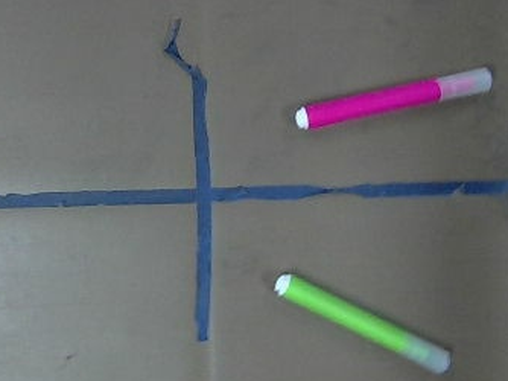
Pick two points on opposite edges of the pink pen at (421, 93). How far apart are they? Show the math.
Real size ≈ 13.6 cm
Opposite edges: (295, 120), (492, 78)
Size in the image = sqrt((492 - 295)^2 + (120 - 78)^2) = 201 px
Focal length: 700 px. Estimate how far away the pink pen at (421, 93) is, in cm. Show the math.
Depth = focal length * real size / size in the image = 700 * 13.6 / 201 = 47.4 cm
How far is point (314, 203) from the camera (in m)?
0.49
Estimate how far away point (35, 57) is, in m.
0.47
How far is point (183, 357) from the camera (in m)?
0.49
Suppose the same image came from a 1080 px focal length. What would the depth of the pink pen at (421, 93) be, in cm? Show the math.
Depth = focal length * real size / size in the image = 1080 * 13.6 / 201 = 73.1 cm
